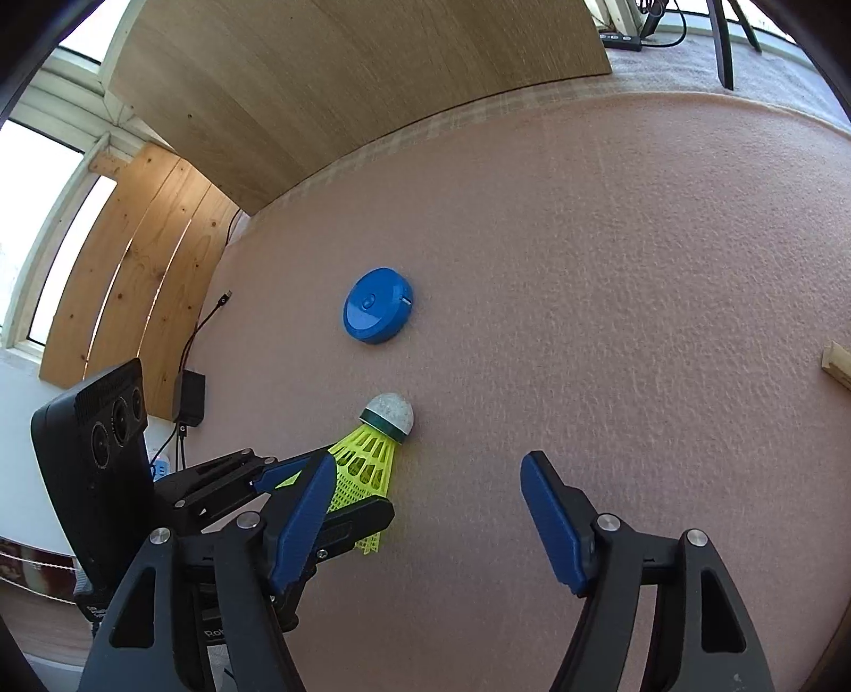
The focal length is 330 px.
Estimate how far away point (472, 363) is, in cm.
16.8
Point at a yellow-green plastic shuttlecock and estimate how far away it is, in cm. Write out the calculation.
Pixel: (365, 452)
Endpoints: (337, 442), (392, 462)
Span in the image = √((392 − 337)² + (462 − 442)²) = 59 px
Physical span ≈ 3.0 cm
Distance from the camera = focal length × physical span / span in the image = 330 × 3.0 / 59 = 16.8 cm
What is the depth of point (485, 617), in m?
0.125
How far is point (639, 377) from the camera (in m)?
0.121
